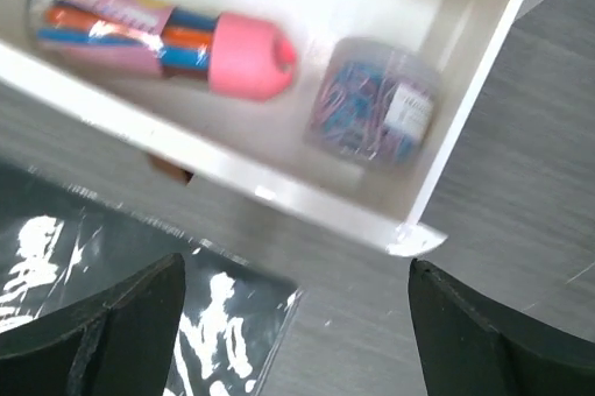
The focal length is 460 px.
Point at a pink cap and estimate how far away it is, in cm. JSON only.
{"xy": [253, 57], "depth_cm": 22.3}
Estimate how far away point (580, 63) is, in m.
0.274
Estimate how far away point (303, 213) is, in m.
0.204
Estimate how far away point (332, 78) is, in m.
0.234
